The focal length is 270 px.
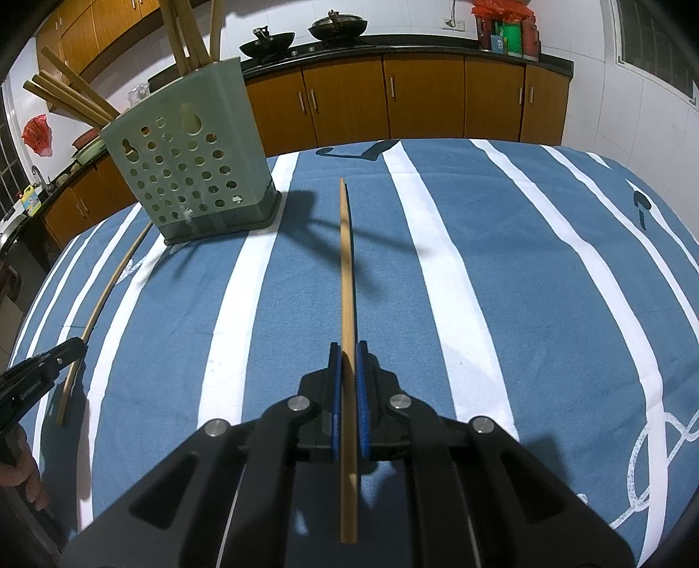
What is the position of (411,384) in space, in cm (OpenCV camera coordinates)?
(3.0, 4.8, 11.9)

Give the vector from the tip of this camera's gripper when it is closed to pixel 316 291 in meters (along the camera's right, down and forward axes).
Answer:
(-0.021, -0.032, 0.036)

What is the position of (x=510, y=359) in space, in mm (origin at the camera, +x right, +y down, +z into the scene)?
(85, 39, 117)

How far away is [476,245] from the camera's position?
174 millimetres

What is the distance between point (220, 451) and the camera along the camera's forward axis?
54 millimetres

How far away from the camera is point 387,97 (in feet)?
3.522

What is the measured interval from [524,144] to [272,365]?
432 mm

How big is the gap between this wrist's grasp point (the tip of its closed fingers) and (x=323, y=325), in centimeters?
2.8

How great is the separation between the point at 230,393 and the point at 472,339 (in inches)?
5.22

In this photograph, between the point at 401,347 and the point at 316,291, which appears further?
the point at 316,291

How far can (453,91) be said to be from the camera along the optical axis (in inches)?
40.20

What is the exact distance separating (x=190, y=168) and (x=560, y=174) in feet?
1.321

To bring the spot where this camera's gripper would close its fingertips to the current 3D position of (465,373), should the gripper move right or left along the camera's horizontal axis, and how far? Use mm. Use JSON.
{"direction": "right", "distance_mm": 57}

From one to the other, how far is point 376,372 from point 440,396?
4.1 cm

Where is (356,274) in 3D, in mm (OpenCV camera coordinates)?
(5, -7, 171)

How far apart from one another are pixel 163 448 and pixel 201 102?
0.218m

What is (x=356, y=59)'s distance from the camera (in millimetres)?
917

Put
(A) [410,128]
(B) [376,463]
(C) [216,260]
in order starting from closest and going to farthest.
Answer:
1. (B) [376,463]
2. (C) [216,260]
3. (A) [410,128]

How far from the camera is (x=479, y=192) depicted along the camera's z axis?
0.721ft

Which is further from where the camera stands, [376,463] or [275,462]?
[376,463]

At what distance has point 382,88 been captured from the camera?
103.7cm

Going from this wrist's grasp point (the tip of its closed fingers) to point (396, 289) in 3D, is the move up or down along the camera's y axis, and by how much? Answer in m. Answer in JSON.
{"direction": "up", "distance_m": 0.034}

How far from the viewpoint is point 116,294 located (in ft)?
0.650

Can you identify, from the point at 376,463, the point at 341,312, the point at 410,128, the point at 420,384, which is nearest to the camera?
the point at 376,463

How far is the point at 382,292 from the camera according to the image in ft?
0.517

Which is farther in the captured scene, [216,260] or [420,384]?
[216,260]

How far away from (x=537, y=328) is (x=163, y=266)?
0.980 ft
